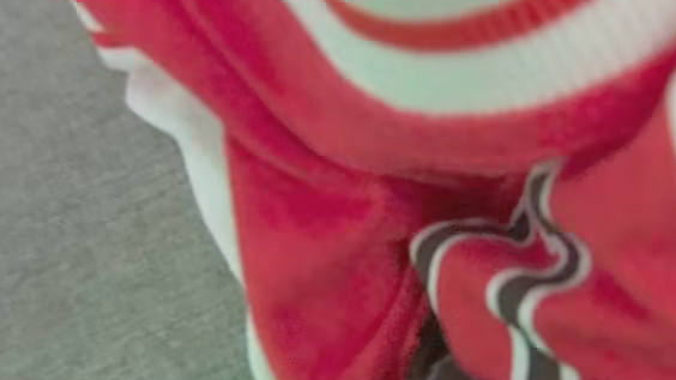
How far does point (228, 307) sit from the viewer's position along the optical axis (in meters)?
0.12

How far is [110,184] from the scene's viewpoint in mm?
132

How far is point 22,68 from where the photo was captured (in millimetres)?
143

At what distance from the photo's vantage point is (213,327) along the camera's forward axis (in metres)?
0.12

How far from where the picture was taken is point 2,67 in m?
0.14

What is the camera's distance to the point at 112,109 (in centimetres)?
13.5

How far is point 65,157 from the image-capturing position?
0.14m

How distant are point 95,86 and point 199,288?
48mm

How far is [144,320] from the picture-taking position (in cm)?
12.5

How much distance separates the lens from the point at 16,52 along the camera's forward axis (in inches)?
5.69

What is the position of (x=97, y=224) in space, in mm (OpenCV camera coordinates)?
(-46, 7, 130)

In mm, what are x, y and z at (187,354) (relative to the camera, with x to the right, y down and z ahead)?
(-27, 31, 121)

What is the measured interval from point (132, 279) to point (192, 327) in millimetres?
15

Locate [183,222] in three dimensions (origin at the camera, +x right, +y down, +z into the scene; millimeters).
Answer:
(-29, 6, 127)
